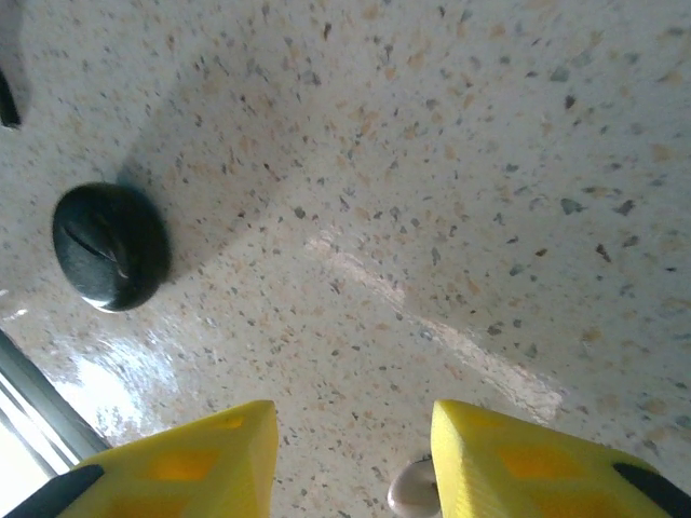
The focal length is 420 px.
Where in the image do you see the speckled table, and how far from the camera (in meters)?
(432, 162), 0.101 meters

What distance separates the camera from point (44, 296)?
221mm

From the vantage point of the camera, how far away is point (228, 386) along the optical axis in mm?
164

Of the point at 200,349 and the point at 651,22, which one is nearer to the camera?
the point at 651,22

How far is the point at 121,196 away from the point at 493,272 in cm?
12.8

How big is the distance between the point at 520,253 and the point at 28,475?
0.39 metres

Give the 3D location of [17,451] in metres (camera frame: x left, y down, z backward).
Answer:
(0.242, 0.139, -0.308)

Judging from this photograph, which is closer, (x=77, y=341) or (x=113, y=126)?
(x=113, y=126)

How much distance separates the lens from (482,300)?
0.344 ft

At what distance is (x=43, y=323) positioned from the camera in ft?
0.75

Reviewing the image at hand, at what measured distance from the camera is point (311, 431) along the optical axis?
0.15m

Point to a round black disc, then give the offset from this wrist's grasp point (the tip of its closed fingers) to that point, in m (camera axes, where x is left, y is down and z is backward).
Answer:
(110, 246), offset (0.083, -0.040, -0.053)

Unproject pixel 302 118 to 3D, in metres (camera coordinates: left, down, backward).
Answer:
(0.012, -0.040, -0.115)

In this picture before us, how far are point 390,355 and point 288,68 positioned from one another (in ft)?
0.28

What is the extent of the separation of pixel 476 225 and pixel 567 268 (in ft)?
0.07

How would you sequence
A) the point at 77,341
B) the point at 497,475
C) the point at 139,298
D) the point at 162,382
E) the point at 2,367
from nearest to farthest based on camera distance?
the point at 497,475 → the point at 139,298 → the point at 162,382 → the point at 77,341 → the point at 2,367

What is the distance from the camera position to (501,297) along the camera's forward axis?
10.2 centimetres

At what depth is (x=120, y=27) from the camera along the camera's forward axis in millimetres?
140

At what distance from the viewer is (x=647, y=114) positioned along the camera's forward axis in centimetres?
7.9
